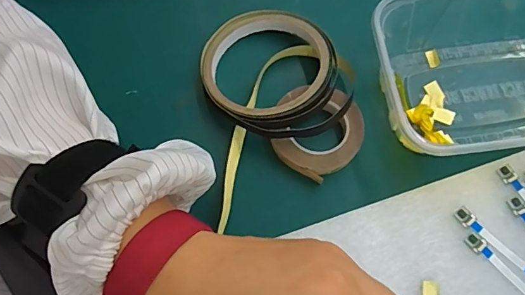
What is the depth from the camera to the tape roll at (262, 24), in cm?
30.4
